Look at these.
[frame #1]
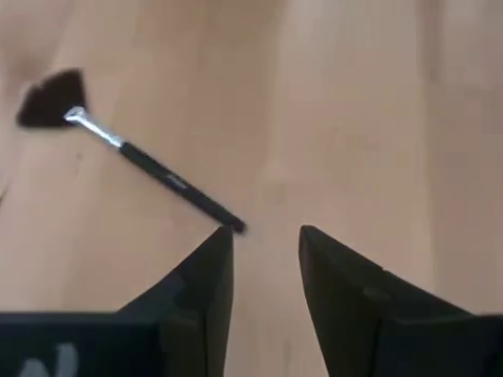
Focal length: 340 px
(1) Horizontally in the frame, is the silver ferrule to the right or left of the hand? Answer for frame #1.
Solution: left
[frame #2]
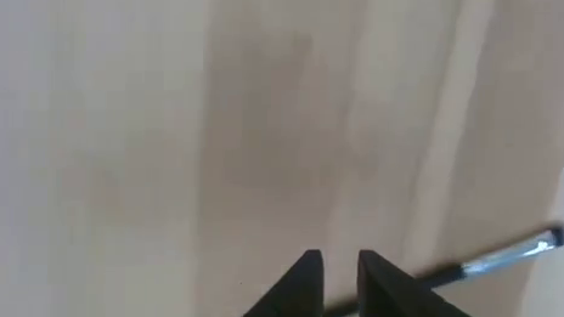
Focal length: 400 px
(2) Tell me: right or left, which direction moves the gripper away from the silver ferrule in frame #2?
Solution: left
